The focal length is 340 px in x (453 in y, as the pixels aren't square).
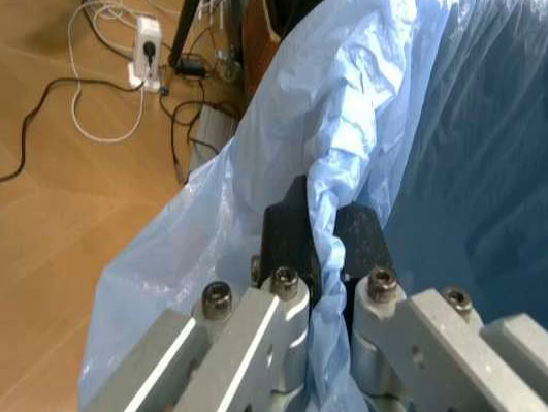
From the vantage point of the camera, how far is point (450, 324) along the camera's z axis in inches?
2.69

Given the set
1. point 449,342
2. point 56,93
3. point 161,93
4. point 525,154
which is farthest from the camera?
point 161,93

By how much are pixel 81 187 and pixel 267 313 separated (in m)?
0.912

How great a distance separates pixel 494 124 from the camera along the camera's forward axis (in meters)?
0.179

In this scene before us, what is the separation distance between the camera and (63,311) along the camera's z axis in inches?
27.58

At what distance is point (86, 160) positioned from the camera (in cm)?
89.5

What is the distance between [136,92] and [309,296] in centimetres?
113.9

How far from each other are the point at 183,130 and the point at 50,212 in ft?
1.396

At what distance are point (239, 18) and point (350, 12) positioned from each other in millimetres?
1420

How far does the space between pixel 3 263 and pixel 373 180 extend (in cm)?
82.2

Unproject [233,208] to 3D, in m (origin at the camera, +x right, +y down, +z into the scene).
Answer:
(-0.018, 0.001, 0.149)

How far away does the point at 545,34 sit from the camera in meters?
0.155

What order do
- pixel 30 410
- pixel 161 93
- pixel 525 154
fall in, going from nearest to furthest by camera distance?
pixel 525 154
pixel 30 410
pixel 161 93

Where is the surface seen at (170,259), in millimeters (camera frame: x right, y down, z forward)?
(-47, 18, 156)

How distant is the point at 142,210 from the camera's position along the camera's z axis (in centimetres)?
88.9

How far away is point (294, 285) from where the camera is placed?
90 millimetres

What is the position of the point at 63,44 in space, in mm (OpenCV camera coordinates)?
(-666, -383, 1067)

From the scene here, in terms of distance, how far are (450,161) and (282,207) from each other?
0.131 metres

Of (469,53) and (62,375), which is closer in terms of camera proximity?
(469,53)

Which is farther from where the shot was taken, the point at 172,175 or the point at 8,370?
the point at 172,175

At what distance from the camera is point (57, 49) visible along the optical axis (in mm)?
1047

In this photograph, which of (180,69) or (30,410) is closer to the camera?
(30,410)

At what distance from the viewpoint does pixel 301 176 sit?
12.4cm
